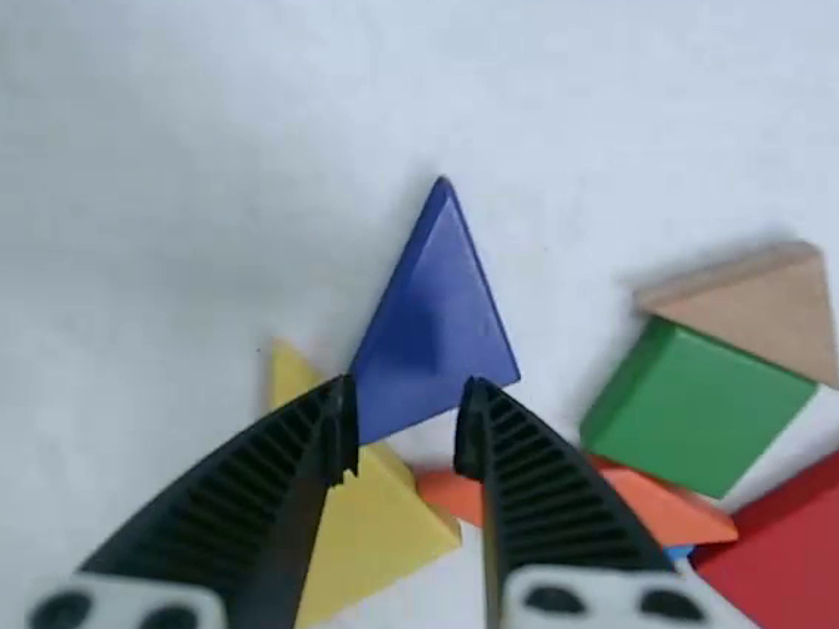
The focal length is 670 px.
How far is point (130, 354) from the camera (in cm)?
15.4
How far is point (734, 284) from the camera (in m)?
0.135
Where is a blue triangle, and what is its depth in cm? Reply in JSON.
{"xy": [431, 313], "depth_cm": 14.4}
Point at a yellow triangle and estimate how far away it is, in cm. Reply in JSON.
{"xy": [366, 518], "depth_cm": 16.9}
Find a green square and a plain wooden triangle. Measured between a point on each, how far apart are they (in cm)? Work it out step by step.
Green square: at (699, 407), depth ≈ 14.6 cm
Plain wooden triangle: at (758, 304), depth ≈ 13.6 cm
Offset across the image ≈ 2.4 cm
Depth offset = 14.6 - 13.6 = 1.0 cm
Straight-line distance = sqrt(offset across the image^2 + depth offset^2) = sqrt(2.4^2 + 1.0^2) = 2.6 cm
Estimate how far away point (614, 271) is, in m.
0.140
